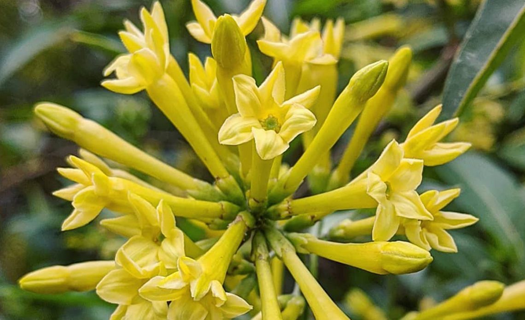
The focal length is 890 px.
**Give your best guess for how wide the open flower with five petals at column 267, row 114 is.**
about 1.0 cm

**The open flower with five petals at column 267, row 114 to the tubular flower at column 201, row 282, how far?**
about 1.8 cm

**Could you tell me how far apart the yellow flower at column 116, row 196 and the unopened flower bud at column 367, row 254 really are?**
about 2.6 cm

**How far does the camera sit from the yellow corolla tube at column 116, row 148?**
about 9.8 cm

**real length of the yellow corolla tube at column 116, row 148?**
about 2.3 cm

